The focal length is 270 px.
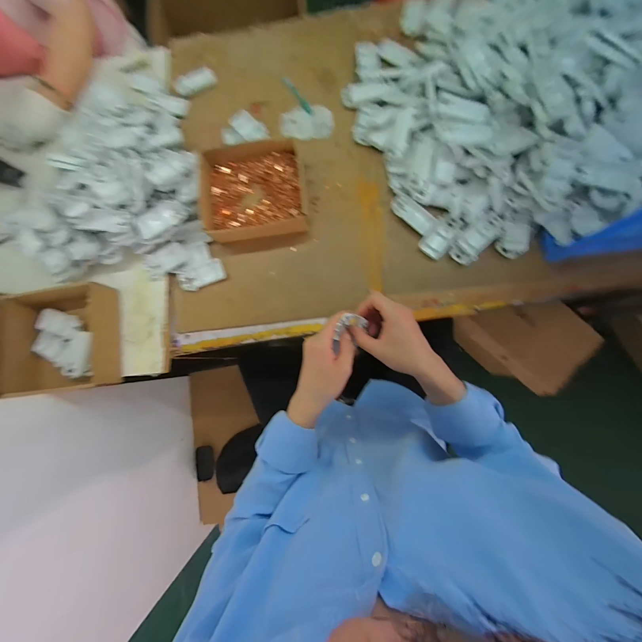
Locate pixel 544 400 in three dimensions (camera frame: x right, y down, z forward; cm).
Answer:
(82.2, 29.3, 100.9)

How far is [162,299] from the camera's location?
58.9 cm

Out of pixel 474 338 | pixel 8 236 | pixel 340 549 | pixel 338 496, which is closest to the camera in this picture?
pixel 340 549

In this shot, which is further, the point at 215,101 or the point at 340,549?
the point at 215,101

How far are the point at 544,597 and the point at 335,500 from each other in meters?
0.194

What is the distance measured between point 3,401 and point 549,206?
2.784ft

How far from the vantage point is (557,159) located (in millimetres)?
438

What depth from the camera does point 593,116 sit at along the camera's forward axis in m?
0.445

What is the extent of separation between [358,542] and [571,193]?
630mm

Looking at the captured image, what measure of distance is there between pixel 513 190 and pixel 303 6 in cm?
91.4

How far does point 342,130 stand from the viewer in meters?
0.602

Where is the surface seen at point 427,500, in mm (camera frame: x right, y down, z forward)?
(109, 184, 281)

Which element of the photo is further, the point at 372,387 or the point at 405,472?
the point at 372,387

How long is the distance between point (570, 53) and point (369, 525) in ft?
2.550

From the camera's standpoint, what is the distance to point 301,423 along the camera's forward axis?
1.212ft

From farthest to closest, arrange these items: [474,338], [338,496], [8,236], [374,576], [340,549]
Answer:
[474,338], [8,236], [338,496], [340,549], [374,576]

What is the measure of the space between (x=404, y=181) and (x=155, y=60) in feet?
2.303

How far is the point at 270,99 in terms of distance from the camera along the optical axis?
63.5 cm

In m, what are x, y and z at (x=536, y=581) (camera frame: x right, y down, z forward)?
(0.156, 0.189, 0.199)

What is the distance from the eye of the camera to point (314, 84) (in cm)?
62.5

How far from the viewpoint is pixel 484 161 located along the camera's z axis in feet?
1.567

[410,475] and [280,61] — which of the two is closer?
[410,475]

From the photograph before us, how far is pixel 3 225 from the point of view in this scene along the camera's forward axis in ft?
2.055
